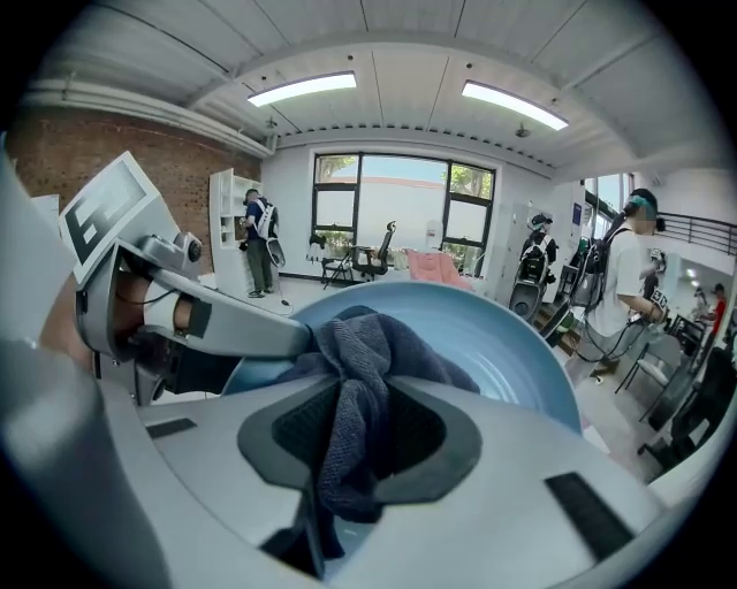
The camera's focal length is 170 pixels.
Along the viewing direction, how far away is the cloth at (357, 391)? I need it in m. Answer in JSON. -> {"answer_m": 0.08}
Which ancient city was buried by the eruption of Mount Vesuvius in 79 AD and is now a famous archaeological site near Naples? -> Pompeii.
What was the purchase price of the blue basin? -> The photo cannot tell.
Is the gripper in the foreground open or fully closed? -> Partly open, with fabric between its jaws.
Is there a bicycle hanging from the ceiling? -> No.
